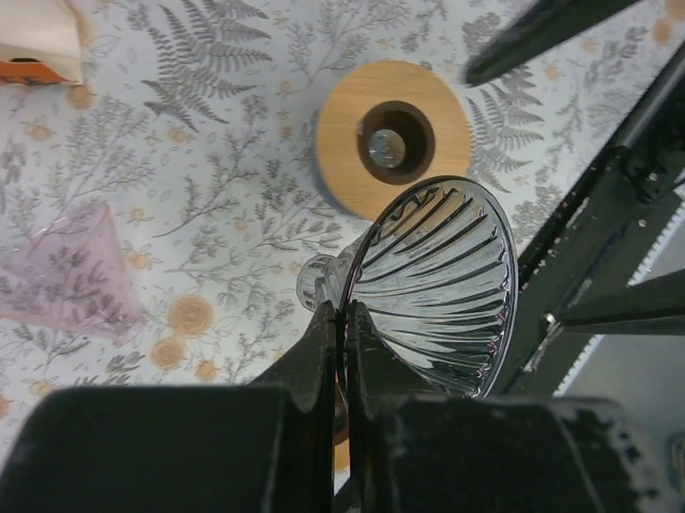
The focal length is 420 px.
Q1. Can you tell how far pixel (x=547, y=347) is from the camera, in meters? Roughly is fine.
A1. Approx. 0.48 m.

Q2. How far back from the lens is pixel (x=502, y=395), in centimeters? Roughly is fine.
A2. Approx. 3 cm.

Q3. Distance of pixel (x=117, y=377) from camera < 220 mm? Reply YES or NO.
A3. NO.

